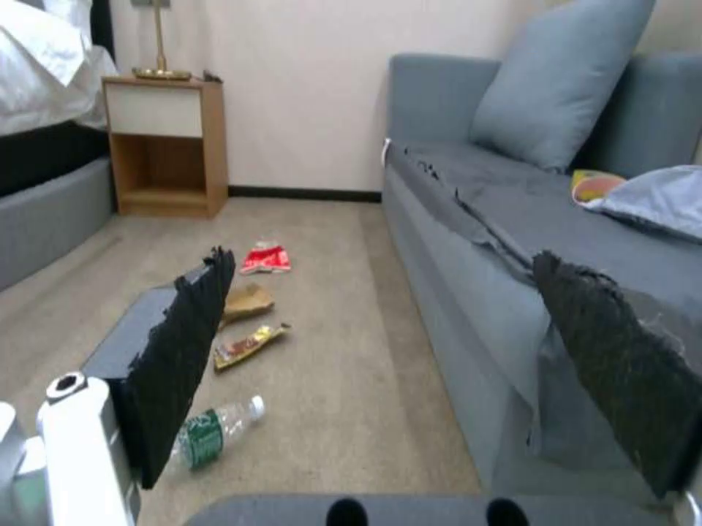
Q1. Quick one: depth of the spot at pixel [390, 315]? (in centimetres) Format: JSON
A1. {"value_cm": 104.6}

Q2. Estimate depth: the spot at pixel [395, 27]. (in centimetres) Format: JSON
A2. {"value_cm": 172.7}

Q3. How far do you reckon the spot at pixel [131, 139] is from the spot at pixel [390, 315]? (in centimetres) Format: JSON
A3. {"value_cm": 132.3}

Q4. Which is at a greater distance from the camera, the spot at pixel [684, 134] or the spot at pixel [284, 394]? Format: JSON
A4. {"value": "spot at pixel [684, 134]"}

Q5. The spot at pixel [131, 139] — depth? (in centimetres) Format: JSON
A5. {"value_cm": 157.3}

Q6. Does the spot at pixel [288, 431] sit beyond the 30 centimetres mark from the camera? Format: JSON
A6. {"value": true}

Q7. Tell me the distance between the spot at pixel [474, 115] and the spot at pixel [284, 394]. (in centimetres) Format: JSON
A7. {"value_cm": 137.2}

